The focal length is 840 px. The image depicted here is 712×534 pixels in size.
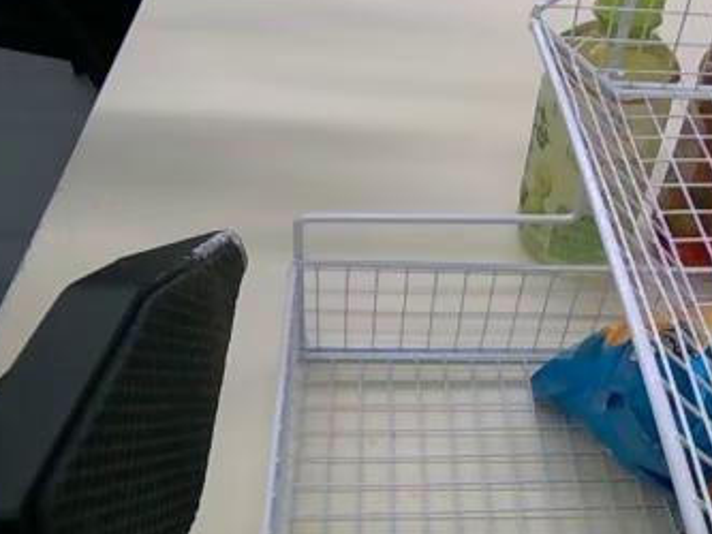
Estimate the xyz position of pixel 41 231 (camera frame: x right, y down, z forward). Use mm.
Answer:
(-151, -18, 429)

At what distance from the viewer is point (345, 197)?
44.5 centimetres

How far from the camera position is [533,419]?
0.34 m

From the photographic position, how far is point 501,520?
0.31m

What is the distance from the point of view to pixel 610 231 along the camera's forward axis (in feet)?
0.58

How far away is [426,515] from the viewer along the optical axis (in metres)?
0.32

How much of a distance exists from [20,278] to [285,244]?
12.0 centimetres

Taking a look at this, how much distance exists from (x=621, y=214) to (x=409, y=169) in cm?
27.3

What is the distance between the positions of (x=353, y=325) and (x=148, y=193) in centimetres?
14.1

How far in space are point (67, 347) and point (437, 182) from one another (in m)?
0.40

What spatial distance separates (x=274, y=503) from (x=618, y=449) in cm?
11.5

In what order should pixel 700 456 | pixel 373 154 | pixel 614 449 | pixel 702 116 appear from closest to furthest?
pixel 700 456 < pixel 614 449 < pixel 702 116 < pixel 373 154

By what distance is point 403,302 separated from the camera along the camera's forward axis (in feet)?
1.29

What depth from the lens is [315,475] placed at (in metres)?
0.33

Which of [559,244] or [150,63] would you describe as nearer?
[559,244]

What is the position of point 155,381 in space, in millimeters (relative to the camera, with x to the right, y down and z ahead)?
(-17, 10, 77)

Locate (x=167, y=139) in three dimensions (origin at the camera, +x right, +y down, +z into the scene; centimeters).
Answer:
(-10.4, -7.2, 48.3)

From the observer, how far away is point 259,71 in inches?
21.09

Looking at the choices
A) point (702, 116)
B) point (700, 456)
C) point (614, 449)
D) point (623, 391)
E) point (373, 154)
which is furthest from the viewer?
point (373, 154)

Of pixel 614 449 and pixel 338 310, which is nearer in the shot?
pixel 614 449

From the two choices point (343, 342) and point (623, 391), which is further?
point (343, 342)

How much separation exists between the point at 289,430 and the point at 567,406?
10.6cm

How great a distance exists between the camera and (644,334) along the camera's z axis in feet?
0.52
